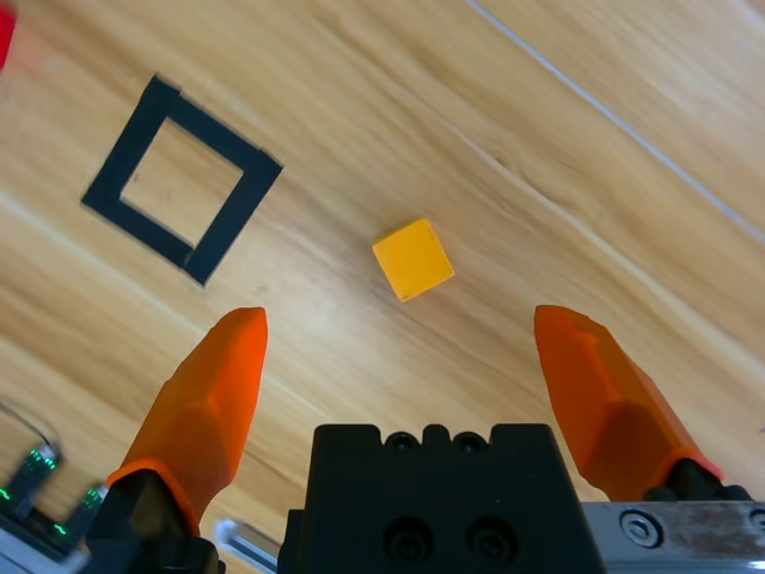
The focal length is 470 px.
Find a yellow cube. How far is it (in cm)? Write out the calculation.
Position in the image: (414, 257)
Edges: (397, 230), (429, 289)
Size in pixels = √((429 - 397)² + (289 - 230)²) = 67 px
Actual size ≈ 4.1 cm
Distance from the camera = focal length × actual size / size in pixels = 470 × 4.1 / 67 = 28.8 cm
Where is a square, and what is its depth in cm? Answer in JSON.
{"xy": [232, 223], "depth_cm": 32.3}
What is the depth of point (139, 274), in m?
0.331
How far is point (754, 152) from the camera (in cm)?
31.0
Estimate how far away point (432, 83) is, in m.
0.304
